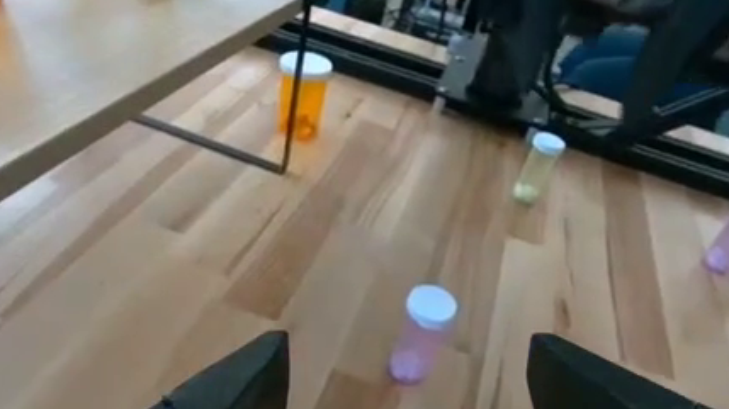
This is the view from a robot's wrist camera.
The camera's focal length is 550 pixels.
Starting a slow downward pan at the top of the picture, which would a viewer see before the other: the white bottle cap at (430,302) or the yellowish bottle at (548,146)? the yellowish bottle
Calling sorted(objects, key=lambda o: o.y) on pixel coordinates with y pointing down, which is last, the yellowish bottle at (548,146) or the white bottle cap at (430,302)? the white bottle cap
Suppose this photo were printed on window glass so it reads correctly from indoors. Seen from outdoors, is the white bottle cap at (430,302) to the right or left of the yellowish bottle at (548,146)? right
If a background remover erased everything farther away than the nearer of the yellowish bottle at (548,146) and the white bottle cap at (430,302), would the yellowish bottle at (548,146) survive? no
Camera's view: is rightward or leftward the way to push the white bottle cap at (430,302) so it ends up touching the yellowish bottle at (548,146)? rightward
